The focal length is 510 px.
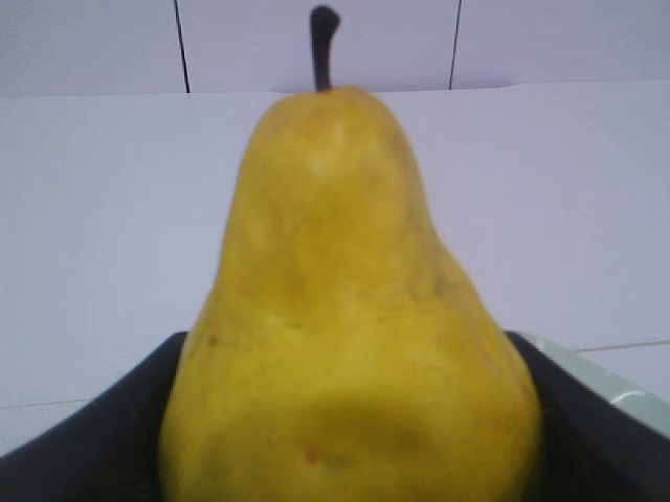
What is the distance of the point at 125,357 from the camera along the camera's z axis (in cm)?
27.0

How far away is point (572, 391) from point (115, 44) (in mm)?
731

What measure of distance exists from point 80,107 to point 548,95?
2.088 feet

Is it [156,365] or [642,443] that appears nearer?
[642,443]

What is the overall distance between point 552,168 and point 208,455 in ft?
1.626

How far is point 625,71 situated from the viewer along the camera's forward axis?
0.801 m

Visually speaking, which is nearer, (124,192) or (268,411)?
(268,411)

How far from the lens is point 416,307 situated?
0.080m

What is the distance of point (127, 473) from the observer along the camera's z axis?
0.082m

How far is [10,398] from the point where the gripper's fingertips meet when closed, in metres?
0.204

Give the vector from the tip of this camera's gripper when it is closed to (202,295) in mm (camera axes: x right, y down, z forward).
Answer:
(-84, 6, 197)

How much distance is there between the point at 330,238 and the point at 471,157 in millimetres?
475

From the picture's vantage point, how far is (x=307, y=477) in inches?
2.71

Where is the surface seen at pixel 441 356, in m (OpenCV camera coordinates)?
(0.016, 0.018, 0.076)

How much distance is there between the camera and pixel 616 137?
586 millimetres

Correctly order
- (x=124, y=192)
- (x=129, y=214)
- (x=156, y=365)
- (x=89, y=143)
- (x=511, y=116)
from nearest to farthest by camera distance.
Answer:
(x=156, y=365), (x=129, y=214), (x=124, y=192), (x=89, y=143), (x=511, y=116)

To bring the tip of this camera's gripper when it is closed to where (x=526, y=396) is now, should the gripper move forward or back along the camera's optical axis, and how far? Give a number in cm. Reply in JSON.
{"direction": "back", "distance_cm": 3.4}

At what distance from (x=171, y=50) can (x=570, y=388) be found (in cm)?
71.0

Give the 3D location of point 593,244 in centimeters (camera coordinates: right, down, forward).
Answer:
(18.6, 0.7, 37.5)

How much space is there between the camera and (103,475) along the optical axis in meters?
0.073

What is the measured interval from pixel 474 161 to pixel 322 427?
48.0 cm

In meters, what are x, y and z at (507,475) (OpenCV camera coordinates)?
(0.025, 0.036, 0.077)

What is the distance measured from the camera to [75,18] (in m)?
0.660

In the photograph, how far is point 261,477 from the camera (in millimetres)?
70

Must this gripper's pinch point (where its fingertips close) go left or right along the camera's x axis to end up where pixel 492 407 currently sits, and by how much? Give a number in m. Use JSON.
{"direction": "right", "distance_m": 0.021}

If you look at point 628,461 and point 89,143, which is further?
point 89,143

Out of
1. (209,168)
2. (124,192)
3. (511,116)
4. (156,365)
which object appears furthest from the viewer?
(511,116)
